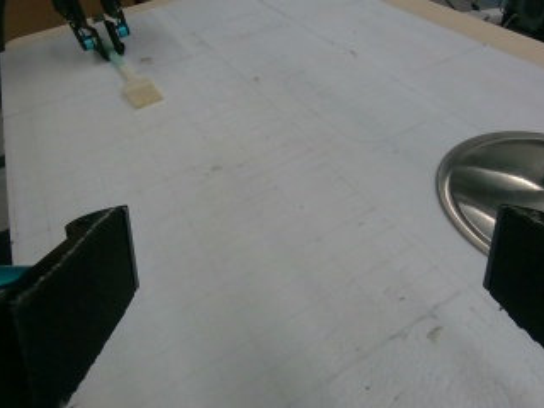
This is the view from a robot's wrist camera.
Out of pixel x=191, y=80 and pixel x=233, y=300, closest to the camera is pixel x=233, y=300.
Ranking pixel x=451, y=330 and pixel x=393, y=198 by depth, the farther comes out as pixel x=393, y=198.
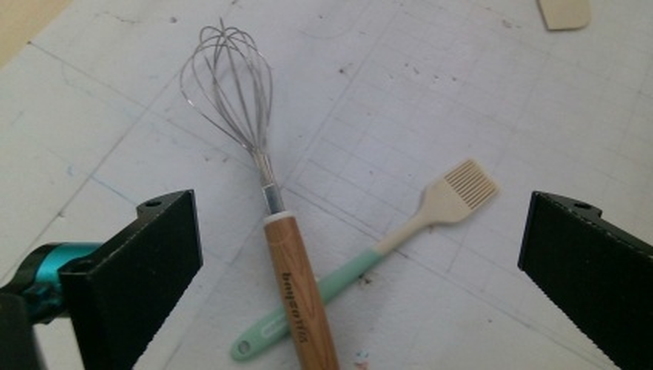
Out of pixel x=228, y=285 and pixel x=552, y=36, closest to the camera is pixel x=228, y=285.
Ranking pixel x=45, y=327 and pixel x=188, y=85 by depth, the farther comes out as pixel x=188, y=85.
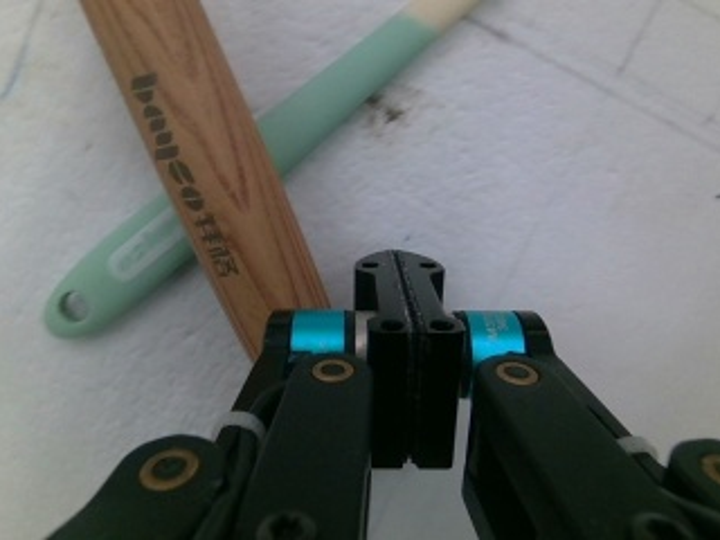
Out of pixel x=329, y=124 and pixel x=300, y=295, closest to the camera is pixel x=300, y=295.
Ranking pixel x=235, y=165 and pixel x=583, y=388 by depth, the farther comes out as pixel x=235, y=165.
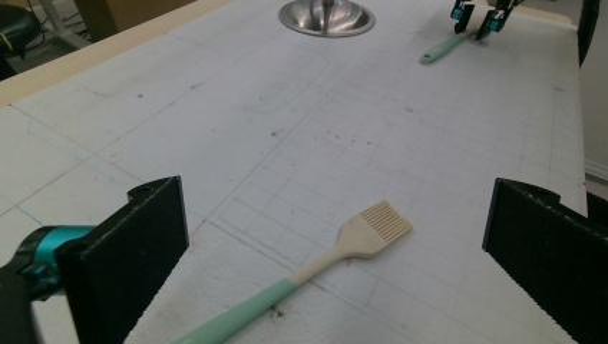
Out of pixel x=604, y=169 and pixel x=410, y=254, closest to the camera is pixel x=410, y=254.
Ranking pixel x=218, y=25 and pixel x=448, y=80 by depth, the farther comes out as pixel x=218, y=25.
